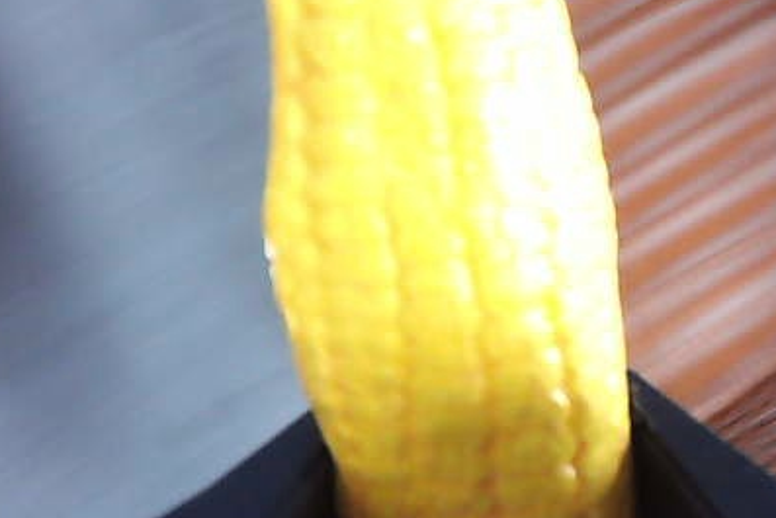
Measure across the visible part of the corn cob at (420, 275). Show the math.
Real size: about 3.9 cm
Edges: (274, 291), (616, 254)
Size in the image = sqrt((616 - 274)^2 + (291 - 254)^2) = 344 px
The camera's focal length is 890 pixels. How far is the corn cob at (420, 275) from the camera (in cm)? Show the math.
Distance from the camera = focal length * real size / size in the image = 890 * 3.9 / 344 = 10.1 cm
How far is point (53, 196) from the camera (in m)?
0.327
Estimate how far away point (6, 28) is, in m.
0.333
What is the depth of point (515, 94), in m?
0.095
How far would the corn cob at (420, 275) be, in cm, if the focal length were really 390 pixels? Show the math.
Distance from the camera = focal length * real size / size in the image = 390 * 3.9 / 344 = 4.4 cm
